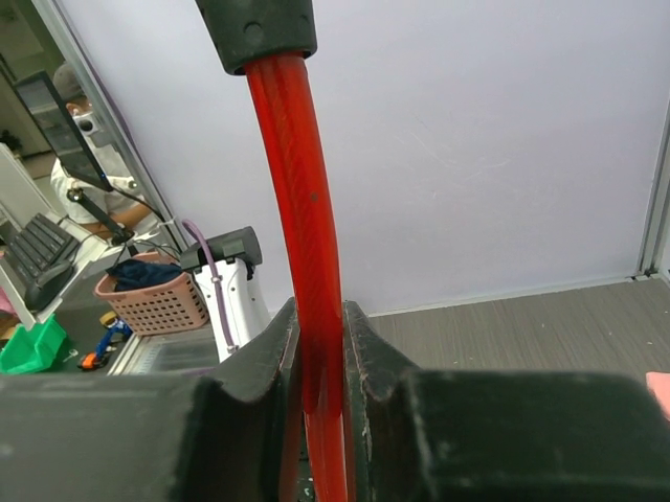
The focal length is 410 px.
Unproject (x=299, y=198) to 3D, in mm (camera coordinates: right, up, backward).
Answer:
(-7, 13, -93)

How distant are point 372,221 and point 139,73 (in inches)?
21.42

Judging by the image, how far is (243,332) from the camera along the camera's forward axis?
53.6 cm

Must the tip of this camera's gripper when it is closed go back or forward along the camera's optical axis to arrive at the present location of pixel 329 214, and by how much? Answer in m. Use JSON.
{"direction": "back", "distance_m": 0.052}

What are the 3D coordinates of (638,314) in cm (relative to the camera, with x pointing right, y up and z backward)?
(60.5, -11.5, -79.7)

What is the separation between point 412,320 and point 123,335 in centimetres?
83.5

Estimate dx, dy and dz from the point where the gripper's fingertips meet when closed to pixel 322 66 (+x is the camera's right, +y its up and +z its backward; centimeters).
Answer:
(-0.9, 35.9, -58.8)

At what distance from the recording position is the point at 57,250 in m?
0.793

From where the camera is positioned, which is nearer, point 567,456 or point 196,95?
point 567,456

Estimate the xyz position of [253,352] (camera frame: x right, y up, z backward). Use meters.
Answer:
(-0.017, -0.022, -0.091)

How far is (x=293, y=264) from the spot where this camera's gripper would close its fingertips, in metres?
0.051

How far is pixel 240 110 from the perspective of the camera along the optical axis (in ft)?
2.609

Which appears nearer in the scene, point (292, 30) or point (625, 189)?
point (292, 30)

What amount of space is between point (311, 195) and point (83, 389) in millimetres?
67

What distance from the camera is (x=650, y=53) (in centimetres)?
68.2

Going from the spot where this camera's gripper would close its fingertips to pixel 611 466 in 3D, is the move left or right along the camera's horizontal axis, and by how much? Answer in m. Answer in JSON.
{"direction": "right", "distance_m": 0.023}

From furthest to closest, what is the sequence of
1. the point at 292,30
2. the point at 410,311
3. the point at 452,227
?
the point at 410,311
the point at 452,227
the point at 292,30

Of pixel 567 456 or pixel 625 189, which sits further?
pixel 625 189

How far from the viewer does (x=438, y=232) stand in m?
0.912

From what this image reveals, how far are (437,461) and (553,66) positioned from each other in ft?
2.772

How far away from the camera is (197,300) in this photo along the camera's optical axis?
107.0cm

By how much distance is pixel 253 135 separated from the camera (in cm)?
82.1

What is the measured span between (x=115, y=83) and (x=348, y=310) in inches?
33.51

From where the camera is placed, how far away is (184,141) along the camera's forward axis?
33.09 inches

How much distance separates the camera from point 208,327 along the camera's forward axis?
111.3 cm

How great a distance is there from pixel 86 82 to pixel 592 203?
1023mm

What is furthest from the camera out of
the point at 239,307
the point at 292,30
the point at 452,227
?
the point at 452,227
